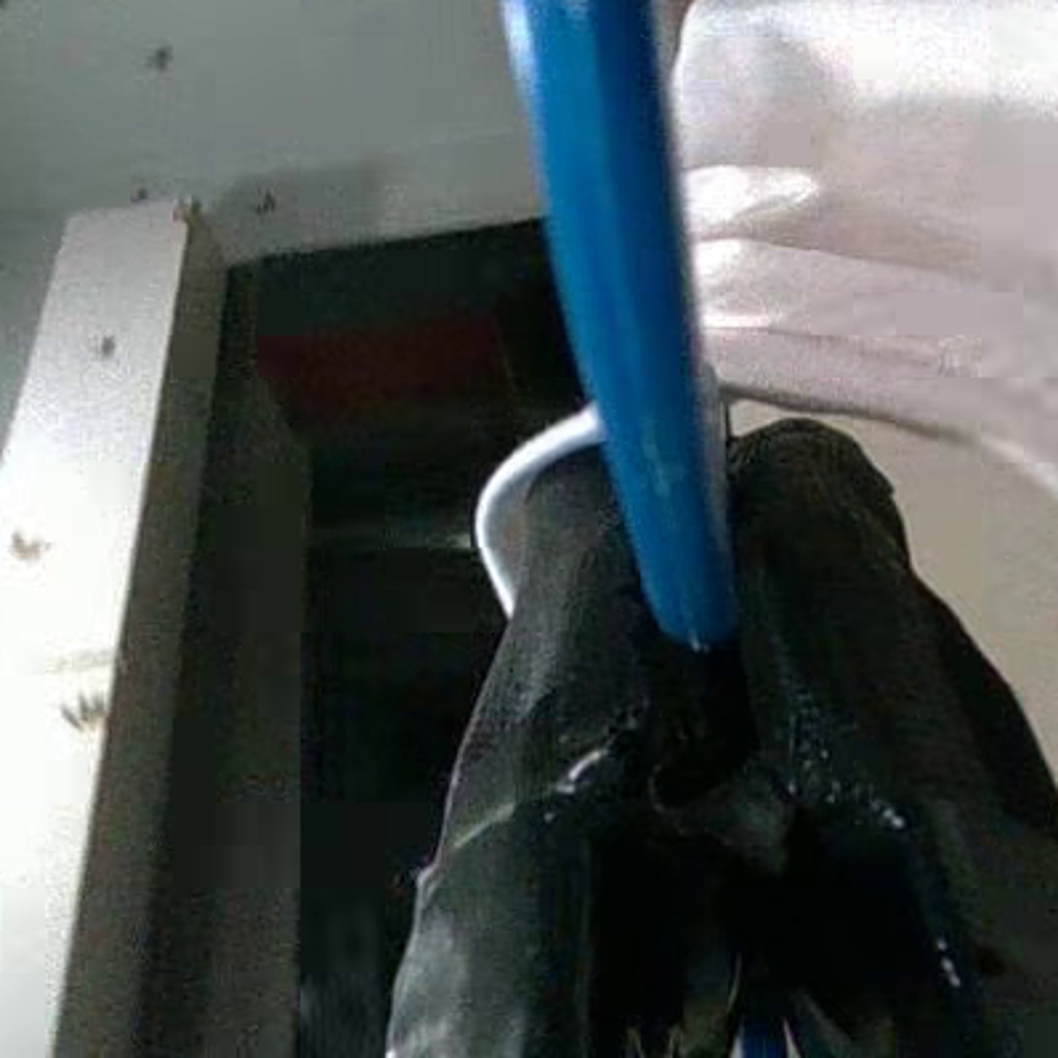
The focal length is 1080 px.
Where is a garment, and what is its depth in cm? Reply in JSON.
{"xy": [809, 820], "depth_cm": 5.9}
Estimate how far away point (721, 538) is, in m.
0.062
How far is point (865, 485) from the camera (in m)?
0.080
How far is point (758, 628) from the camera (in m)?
0.065
